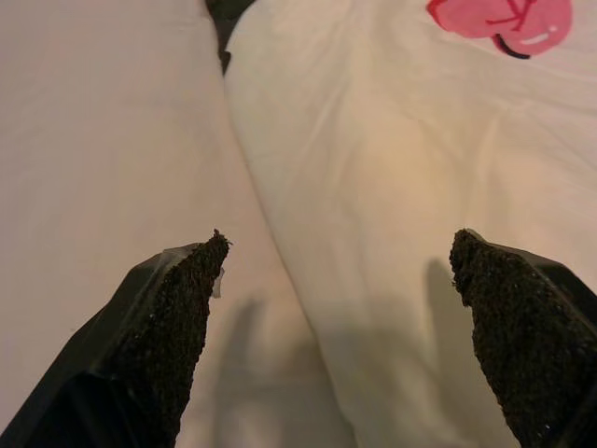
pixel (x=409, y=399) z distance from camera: 5.2 inches
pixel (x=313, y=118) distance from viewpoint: 7.8 inches
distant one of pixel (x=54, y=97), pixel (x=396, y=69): pixel (x=54, y=97)
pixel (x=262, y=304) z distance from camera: 7.5 inches
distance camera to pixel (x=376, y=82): 7.9 inches
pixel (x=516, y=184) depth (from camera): 6.1 inches
